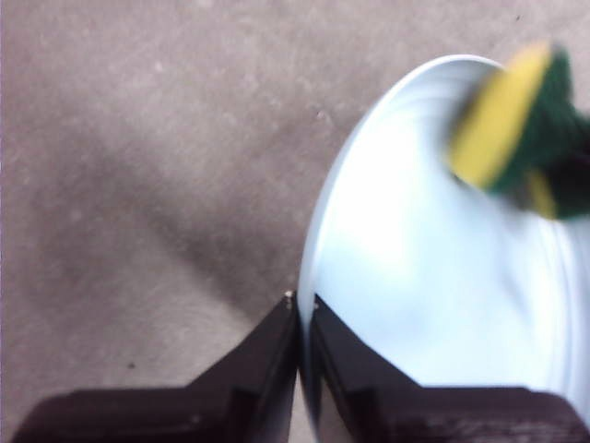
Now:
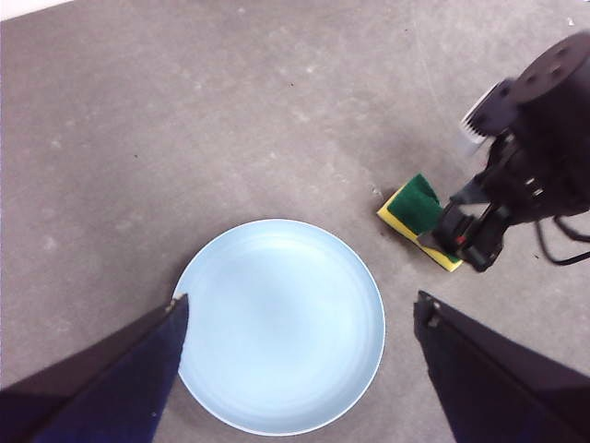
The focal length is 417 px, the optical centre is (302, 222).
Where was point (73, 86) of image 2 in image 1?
out of view
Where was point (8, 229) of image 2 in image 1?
out of view
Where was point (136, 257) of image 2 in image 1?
out of view
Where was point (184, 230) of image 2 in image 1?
[21, 205]
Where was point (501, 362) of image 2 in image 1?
on the gripper
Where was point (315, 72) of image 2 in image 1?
out of view
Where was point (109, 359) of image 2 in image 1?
on the gripper
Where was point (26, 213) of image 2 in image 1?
out of view
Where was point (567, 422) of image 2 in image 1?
on the gripper
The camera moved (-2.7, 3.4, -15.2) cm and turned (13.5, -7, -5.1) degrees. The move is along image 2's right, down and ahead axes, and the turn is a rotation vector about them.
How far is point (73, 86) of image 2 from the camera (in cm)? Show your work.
In image 1: out of view, so can't triangulate
Depth ≈ 52.6 cm
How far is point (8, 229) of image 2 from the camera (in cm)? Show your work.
In image 1: out of view, so can't triangulate
Depth ≈ 42.7 cm
